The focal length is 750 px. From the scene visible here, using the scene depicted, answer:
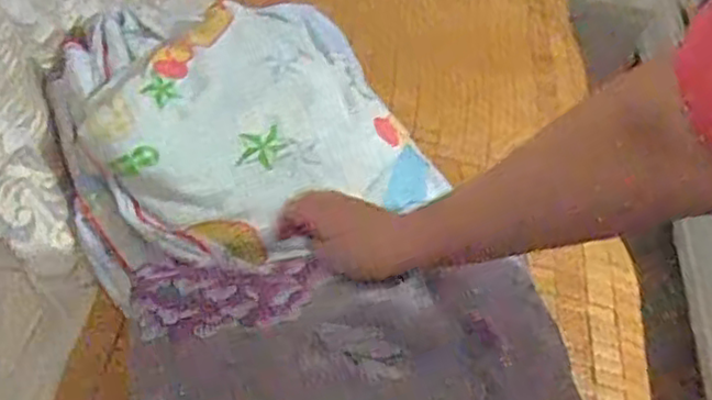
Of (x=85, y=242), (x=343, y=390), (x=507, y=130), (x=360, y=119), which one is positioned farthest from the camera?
(x=507, y=130)

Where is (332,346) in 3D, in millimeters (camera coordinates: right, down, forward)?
(-17, 105, 538)

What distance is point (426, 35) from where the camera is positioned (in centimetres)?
127.6

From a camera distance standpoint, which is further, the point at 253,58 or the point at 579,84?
the point at 579,84

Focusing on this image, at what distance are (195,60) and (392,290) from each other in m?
0.335

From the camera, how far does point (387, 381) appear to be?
1.716 feet

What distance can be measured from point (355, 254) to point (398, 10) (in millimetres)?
716

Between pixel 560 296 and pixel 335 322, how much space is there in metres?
0.338

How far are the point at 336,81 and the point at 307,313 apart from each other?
1.113 ft

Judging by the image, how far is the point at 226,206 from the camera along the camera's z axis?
0.715m

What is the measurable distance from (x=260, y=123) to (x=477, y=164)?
344 mm

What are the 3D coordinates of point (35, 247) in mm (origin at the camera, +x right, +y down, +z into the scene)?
(-315, 47, 710)

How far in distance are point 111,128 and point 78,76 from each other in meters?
0.110

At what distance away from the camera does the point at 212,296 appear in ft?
1.913

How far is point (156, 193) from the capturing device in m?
0.710

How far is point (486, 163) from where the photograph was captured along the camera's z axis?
3.228 feet

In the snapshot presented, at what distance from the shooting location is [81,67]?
2.552ft

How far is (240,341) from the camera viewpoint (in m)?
0.540

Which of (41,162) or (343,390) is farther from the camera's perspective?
(41,162)

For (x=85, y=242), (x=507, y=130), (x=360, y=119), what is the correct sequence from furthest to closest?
(x=507, y=130) → (x=360, y=119) → (x=85, y=242)

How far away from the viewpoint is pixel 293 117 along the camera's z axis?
0.754 metres

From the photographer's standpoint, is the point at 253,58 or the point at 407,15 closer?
the point at 253,58

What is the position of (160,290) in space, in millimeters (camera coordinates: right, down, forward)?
(-160, 74, 600)
